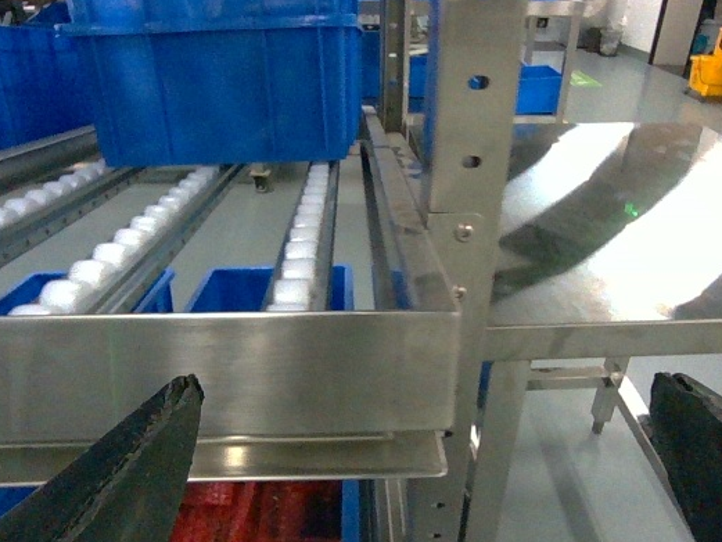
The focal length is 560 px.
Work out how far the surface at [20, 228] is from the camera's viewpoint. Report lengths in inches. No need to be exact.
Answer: Looks like 20 inches.
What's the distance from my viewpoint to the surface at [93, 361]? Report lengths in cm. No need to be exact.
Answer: 26 centimeters, roughly.
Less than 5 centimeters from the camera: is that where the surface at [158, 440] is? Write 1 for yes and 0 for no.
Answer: 0
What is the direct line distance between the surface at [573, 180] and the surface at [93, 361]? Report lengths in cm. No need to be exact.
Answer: About 67 centimeters.
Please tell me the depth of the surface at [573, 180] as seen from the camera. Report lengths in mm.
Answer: Around 759 millimeters.
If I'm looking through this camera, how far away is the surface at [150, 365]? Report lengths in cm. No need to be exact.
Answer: Around 26 centimeters.
